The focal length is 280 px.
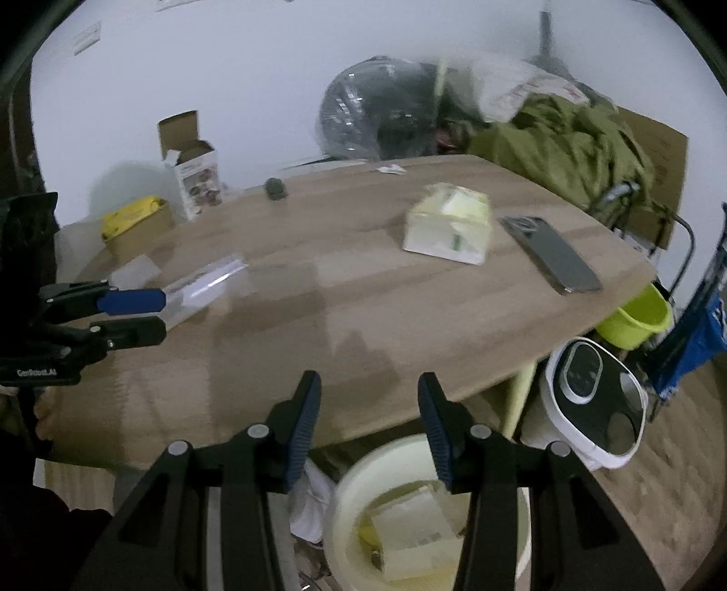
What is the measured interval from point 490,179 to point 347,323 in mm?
482

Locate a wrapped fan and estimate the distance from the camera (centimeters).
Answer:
(364, 114), 68.0 centimeters

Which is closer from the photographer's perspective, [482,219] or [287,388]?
[287,388]

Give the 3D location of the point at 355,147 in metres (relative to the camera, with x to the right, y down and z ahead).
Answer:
(-0.037, -0.486, 0.764)

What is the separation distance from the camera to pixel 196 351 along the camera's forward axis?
224mm

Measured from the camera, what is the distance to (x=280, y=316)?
0.254 metres

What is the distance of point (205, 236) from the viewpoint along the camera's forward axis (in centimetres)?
40.0

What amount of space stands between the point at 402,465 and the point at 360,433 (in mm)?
176

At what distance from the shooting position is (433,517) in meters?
0.283

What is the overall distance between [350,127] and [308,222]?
0.532m

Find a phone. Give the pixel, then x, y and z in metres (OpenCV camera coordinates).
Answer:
(552,255), at (0.227, -0.060, 0.283)

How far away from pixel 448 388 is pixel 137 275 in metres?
0.457

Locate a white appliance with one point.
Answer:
(595, 405)

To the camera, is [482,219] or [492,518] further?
[482,219]

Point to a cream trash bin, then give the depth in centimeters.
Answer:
(432, 518), 28.2 centimeters

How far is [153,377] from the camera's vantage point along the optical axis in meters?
0.201

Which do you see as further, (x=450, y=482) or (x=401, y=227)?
(x=401, y=227)

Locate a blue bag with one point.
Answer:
(695,337)

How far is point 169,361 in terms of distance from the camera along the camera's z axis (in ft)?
0.708

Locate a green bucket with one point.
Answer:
[636,316]

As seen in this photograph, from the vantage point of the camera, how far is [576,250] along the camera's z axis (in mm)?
303

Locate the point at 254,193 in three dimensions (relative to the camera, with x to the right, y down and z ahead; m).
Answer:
(-0.242, -0.236, 0.527)

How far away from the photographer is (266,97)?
61.1 cm
